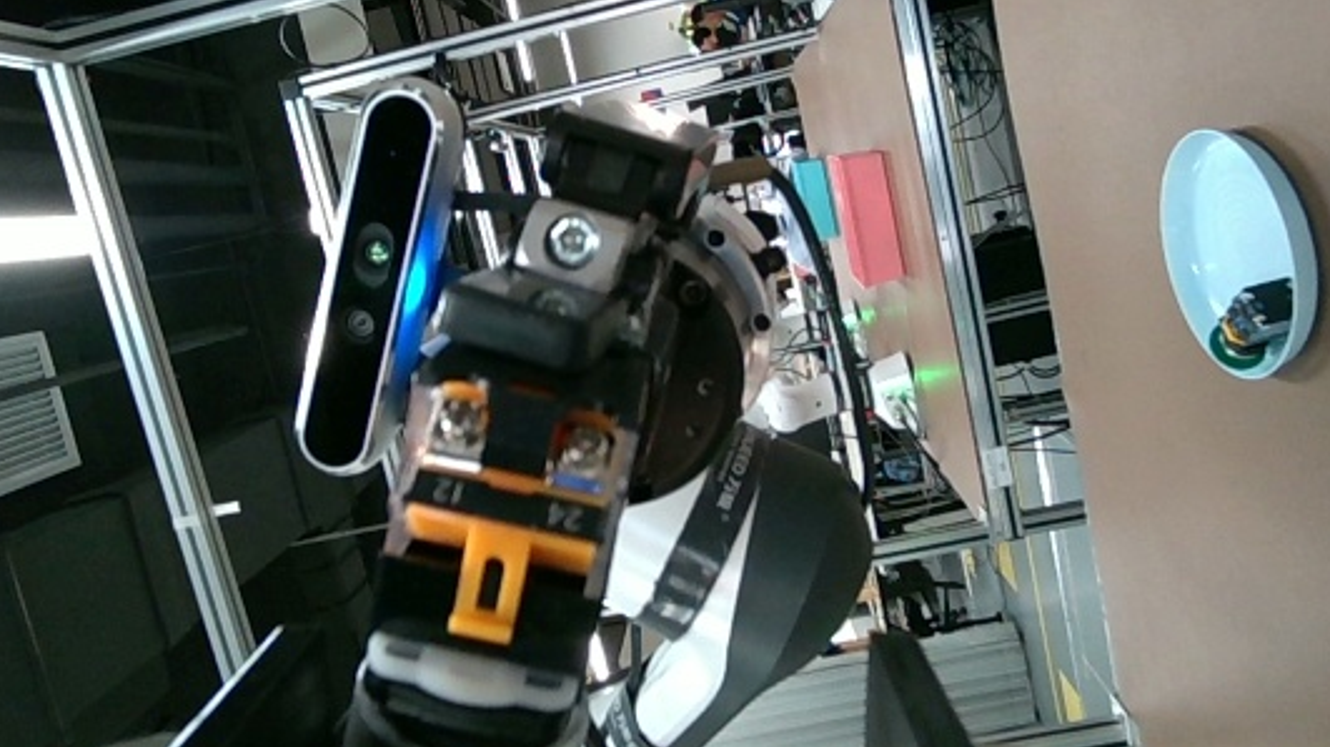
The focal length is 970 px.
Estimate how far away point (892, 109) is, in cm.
210.2
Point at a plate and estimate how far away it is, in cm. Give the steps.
Position in the image: (1236, 231)
Edge pixels: (1215, 132), (1264, 378)
Span in pixels = √((1264 - 1215)² + (378 - 132)²) = 251 px
Physical span ≈ 17.6 cm
Distance from the camera = focal length · physical span / span in pixels = 970 · 17.6 / 251 = 68.0 cm
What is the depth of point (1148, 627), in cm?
107.6
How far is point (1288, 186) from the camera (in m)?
0.619
